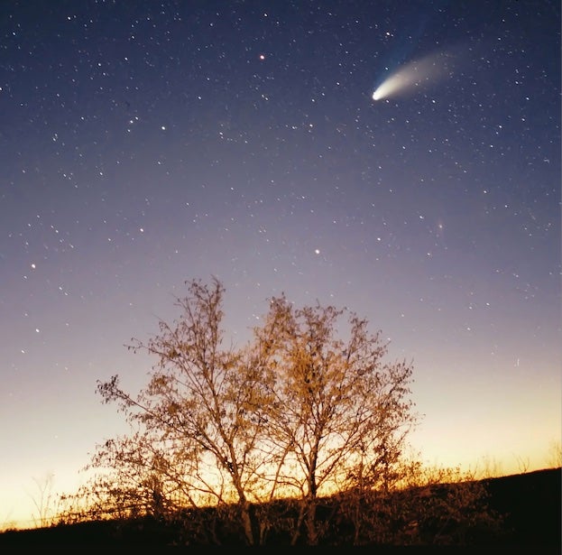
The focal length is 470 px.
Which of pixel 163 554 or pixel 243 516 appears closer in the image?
pixel 163 554

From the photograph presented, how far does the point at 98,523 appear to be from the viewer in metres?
12.6

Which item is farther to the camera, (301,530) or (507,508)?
(507,508)

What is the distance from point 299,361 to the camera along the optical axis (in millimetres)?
13203

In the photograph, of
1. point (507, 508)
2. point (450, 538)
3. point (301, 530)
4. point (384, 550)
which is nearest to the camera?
point (384, 550)

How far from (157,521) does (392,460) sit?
6.13 m

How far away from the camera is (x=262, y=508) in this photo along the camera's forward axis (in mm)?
12070

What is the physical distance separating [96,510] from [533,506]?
21.6 m

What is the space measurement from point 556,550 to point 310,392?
10.5 meters

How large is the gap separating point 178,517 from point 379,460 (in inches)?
208

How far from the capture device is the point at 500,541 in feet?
50.0

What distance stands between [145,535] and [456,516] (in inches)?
323

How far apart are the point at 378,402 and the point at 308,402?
1.94 meters

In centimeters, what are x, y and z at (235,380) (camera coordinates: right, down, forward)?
(-124, 282, 1286)

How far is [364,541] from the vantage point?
12.0 meters

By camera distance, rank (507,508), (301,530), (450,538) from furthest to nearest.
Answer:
(507,508), (301,530), (450,538)

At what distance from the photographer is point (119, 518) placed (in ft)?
37.7

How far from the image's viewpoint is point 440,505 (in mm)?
12609

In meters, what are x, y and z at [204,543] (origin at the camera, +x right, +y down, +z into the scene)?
(-1.99, 6.90, 12.17)

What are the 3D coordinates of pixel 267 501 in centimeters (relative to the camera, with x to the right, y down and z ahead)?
(-35, 581, 1218)

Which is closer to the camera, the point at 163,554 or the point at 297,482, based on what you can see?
the point at 163,554

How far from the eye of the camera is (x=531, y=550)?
8.71 ft

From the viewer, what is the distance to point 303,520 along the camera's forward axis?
43.7 ft
